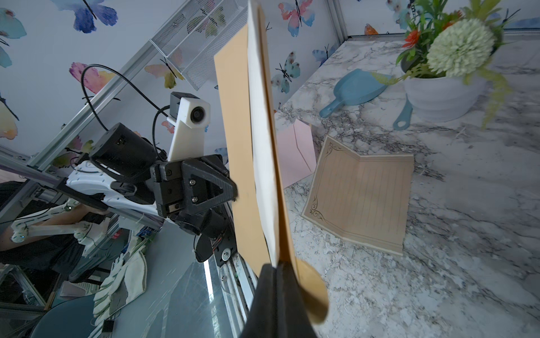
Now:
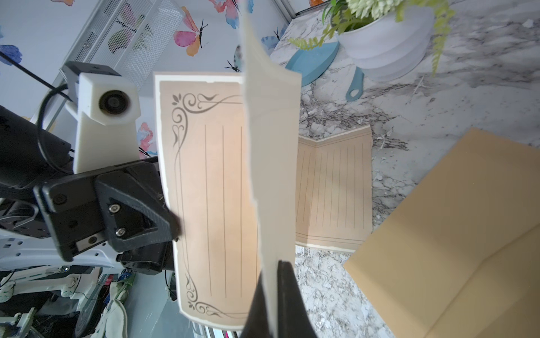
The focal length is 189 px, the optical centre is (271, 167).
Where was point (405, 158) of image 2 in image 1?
[441, 187]
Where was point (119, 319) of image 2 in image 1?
[139, 269]
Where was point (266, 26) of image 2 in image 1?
[319, 40]
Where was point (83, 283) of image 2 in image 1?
[93, 231]
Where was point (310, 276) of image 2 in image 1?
[343, 262]
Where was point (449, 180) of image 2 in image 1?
[475, 211]
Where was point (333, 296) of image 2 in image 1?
[363, 280]
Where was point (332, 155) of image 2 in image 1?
[374, 171]
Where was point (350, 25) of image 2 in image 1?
[420, 74]
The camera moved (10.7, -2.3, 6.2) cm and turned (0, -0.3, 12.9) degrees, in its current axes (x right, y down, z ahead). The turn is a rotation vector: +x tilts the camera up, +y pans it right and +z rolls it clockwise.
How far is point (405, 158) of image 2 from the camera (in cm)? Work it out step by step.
Match in image 1: (441, 187)
Lens distortion: small
Corrected for the turn = (441, 187) rotated by (0, 0.3, -12.9) degrees = (443, 148)
Parallax in x = 443 - 405 = 38 px
Pixels from centre = 443 - 271 = 172 px
Depth = (focal length · move right - pixels from centre · move ahead) / parallax = (189 · 10.7 - 172 · 6.2) / 38 = (2022.3 - 1066.4) / 38 = 955.9 / 38 = 25.2 cm
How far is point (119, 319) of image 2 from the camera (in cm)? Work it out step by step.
Match in image 1: (139, 269)
Lens distortion: small, but non-square pixels can throw off triangulation
Estimated depth ≈ 57.3 cm
